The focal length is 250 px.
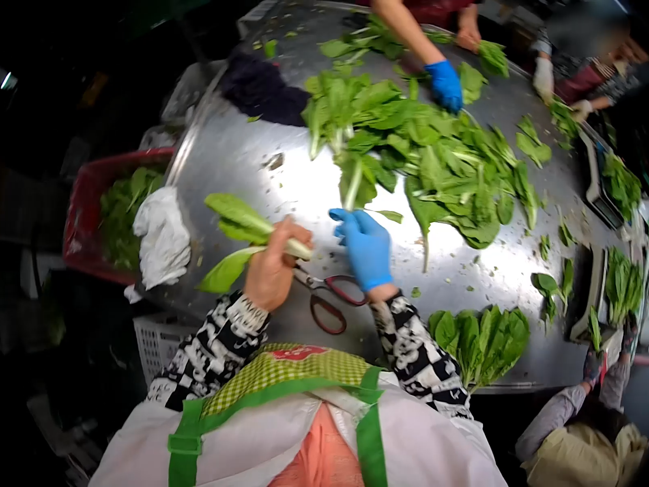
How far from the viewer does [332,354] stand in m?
0.333

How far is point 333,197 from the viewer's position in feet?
1.676

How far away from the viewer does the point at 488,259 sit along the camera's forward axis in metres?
0.493

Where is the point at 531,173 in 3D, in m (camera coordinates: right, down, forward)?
(0.604, -0.207, 0.519)

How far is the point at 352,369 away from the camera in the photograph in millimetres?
295

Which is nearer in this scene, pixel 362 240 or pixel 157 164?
pixel 362 240

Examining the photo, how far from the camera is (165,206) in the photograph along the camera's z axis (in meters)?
0.475

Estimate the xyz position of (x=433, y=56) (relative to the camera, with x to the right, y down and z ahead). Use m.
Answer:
(0.258, -0.447, 0.429)

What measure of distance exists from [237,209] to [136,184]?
0.691 meters

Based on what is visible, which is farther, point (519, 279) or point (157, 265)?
point (519, 279)

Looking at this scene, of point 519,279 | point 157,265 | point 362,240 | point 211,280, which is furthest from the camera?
point 519,279

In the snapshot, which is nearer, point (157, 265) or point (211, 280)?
point (211, 280)

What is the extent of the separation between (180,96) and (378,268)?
1.553 metres

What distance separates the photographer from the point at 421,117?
475mm

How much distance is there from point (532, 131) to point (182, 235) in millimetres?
1034

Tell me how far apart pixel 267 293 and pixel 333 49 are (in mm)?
661

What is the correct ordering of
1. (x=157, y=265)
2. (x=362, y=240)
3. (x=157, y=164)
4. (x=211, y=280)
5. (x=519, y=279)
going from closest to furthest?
(x=211, y=280), (x=362, y=240), (x=157, y=265), (x=519, y=279), (x=157, y=164)

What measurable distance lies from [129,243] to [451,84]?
1178 mm

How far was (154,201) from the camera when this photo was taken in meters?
0.470

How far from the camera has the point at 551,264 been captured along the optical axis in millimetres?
490

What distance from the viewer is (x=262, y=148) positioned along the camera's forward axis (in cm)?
53.0

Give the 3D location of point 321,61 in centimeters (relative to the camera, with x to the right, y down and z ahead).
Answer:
(-1.0, -49.7, 55.0)

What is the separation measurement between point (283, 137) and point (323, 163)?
118 mm
